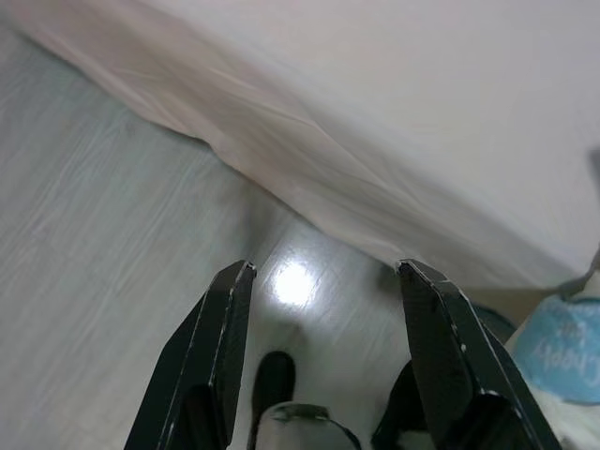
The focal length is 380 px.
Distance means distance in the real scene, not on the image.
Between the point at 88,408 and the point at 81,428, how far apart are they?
37 mm

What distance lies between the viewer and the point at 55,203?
69.4cm

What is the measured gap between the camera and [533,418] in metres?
0.06

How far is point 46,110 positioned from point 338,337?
27.13 inches

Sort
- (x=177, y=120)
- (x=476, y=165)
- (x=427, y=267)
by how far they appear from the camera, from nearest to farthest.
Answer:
(x=427, y=267) → (x=476, y=165) → (x=177, y=120)

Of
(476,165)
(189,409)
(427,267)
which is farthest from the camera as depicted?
(476,165)

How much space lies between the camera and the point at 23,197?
0.69 metres

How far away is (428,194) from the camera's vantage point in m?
0.28

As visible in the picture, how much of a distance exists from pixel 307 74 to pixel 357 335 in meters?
0.56

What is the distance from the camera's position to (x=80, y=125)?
0.71 meters

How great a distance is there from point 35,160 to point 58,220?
0.393 feet

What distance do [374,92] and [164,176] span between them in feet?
1.77

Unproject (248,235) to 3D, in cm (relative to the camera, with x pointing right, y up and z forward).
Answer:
(-10.2, -2.2, 71.1)

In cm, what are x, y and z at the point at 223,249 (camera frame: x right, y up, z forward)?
(-14.8, -4.8, 70.6)

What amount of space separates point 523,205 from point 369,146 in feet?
0.37

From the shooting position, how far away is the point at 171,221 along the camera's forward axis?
70.3 cm

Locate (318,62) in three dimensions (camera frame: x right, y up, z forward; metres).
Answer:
(0.010, 0.111, 0.262)

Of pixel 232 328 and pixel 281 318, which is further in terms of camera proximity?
pixel 281 318

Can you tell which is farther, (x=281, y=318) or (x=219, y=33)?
(x=281, y=318)

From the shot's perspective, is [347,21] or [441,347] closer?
[441,347]

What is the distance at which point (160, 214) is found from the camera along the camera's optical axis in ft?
2.31

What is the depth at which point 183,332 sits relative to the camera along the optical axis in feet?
0.26

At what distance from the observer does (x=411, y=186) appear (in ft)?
0.93
